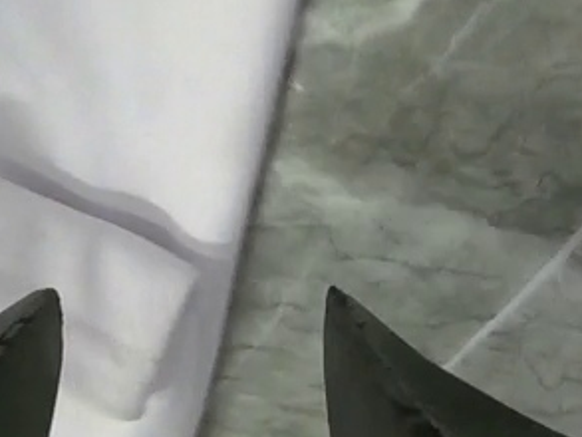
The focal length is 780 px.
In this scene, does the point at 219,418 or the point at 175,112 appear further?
the point at 219,418

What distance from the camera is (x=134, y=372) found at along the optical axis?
209 millimetres

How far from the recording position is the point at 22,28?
0.20 metres

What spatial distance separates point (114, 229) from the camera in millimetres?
209

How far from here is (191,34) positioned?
18.4 centimetres

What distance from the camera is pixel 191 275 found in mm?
208

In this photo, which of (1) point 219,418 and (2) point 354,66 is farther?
(1) point 219,418

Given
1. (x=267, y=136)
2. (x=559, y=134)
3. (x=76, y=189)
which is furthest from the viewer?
(x=76, y=189)

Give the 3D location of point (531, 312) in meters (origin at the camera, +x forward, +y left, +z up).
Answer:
(0.184, -0.054, -0.022)

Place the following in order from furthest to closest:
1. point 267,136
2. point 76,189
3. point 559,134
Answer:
point 76,189 → point 267,136 → point 559,134

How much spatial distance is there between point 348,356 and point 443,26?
80 mm

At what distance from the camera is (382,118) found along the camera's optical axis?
0.18 metres

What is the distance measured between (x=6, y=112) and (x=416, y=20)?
11.4 cm

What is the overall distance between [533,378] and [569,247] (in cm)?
3.5

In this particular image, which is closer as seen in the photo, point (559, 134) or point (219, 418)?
point (559, 134)

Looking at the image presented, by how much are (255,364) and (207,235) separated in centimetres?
4.0

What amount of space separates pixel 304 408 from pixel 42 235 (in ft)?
0.29

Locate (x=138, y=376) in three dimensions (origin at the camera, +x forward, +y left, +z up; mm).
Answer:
(209, 42, -43)

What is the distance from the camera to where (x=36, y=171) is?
8.51 inches

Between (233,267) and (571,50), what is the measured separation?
96mm

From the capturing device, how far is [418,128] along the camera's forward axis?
176mm

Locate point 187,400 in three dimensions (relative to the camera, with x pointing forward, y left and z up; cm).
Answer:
(22.6, 3.0, -5.3)

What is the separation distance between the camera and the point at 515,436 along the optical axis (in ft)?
0.27
